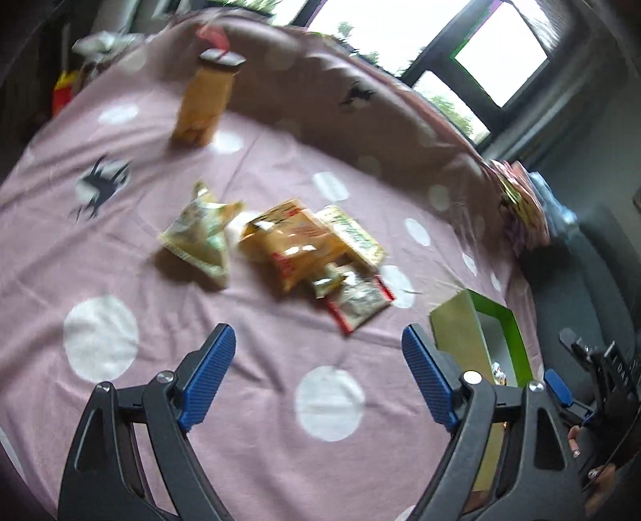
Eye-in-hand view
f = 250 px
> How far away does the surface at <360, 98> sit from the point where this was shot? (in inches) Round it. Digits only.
18
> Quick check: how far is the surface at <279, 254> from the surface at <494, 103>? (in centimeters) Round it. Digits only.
150
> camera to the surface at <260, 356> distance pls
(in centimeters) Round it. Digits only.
18
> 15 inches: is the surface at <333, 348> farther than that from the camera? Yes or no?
No
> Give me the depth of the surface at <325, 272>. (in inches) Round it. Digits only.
10
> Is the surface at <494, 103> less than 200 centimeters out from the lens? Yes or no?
Yes
